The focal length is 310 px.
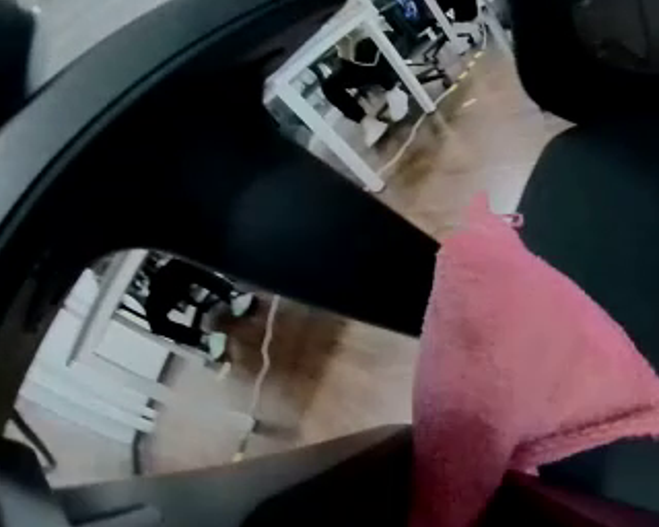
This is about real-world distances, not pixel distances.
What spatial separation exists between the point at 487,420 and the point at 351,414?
0.916 m

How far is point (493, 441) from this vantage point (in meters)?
0.067

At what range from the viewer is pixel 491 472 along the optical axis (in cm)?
6.5

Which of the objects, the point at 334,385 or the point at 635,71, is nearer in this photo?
the point at 635,71

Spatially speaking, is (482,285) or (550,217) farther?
(550,217)

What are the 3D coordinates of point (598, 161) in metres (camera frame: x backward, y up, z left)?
(-0.150, 0.075, -0.172)

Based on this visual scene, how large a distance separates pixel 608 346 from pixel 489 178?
43.19 inches

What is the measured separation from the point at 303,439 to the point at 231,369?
35.96 inches

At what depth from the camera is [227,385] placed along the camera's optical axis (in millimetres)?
1738

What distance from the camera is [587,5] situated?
12.3 centimetres

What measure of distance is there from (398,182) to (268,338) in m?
1.014

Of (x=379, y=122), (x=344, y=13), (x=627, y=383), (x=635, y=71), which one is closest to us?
(x=627, y=383)

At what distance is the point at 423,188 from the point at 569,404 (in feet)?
4.360

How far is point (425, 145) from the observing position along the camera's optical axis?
5.044 ft

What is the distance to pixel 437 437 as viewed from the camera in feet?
0.254

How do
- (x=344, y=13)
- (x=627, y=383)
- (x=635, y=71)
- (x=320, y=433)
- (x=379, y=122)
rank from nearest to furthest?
1. (x=627, y=383)
2. (x=635, y=71)
3. (x=320, y=433)
4. (x=344, y=13)
5. (x=379, y=122)

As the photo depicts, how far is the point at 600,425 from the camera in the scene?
0.060 meters

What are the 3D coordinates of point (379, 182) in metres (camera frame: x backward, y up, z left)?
(-1.605, 0.426, -0.246)

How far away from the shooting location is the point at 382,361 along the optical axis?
0.912m

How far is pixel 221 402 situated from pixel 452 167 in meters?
1.678

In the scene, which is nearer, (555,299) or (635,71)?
(555,299)

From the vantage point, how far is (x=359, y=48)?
163.3 cm

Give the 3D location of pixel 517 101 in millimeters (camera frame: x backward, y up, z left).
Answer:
(-1145, 768, -790)
